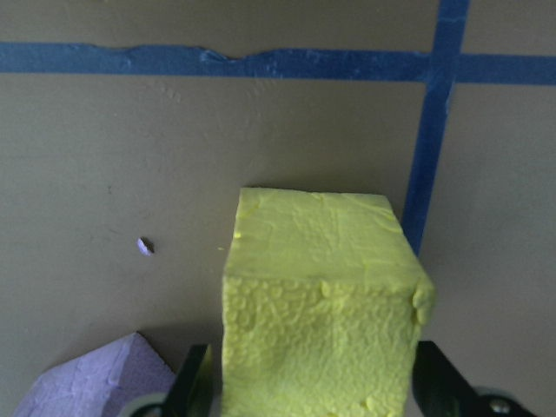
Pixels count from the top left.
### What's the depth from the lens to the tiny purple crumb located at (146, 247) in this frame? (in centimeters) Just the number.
17.5

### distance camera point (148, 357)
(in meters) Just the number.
0.193

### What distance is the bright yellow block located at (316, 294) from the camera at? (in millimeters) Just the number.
109

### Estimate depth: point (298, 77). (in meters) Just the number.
0.146

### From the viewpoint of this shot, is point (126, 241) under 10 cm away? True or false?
False.

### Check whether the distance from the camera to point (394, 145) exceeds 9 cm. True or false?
True.

